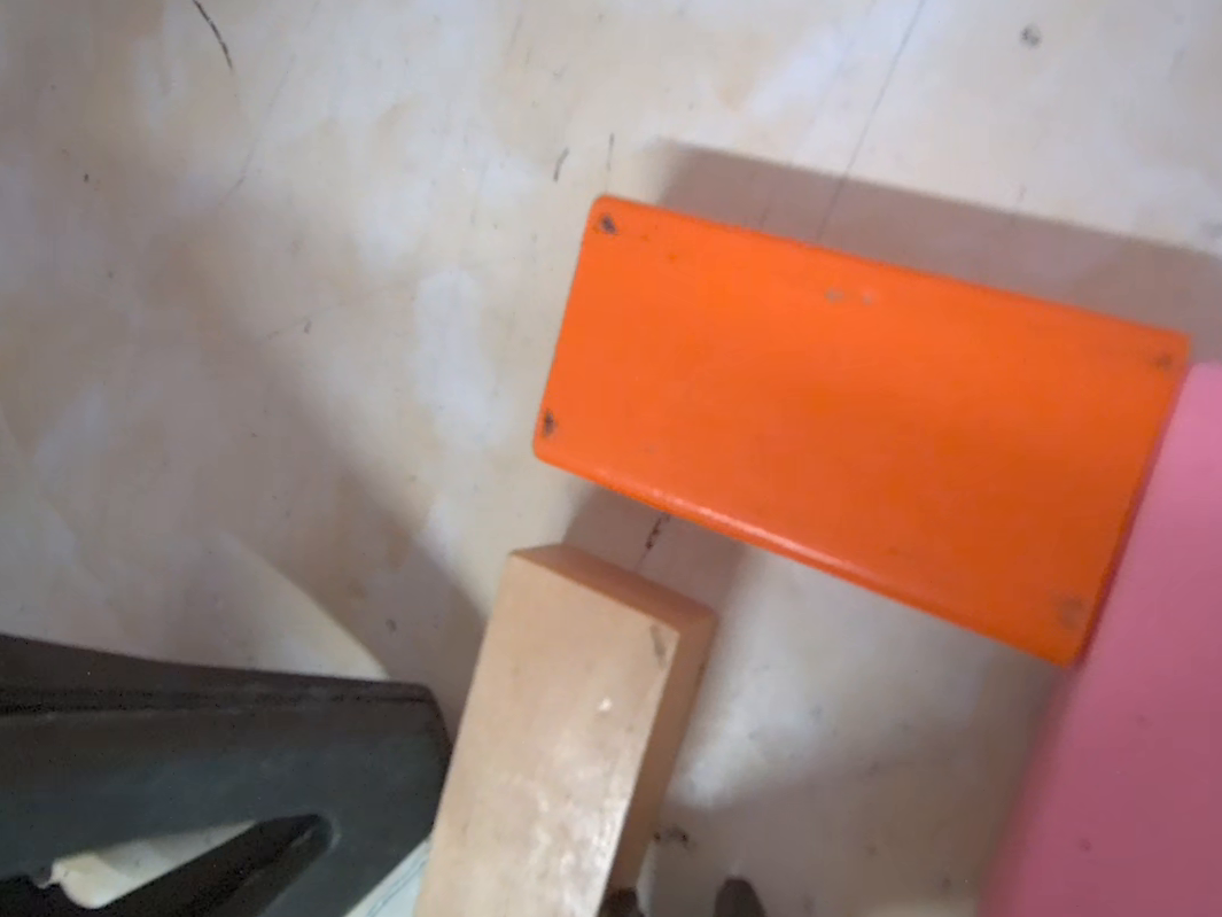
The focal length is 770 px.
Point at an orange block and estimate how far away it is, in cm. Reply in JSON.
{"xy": [907, 425], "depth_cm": 7.3}
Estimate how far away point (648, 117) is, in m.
0.098
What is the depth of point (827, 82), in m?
0.089
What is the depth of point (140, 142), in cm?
13.5
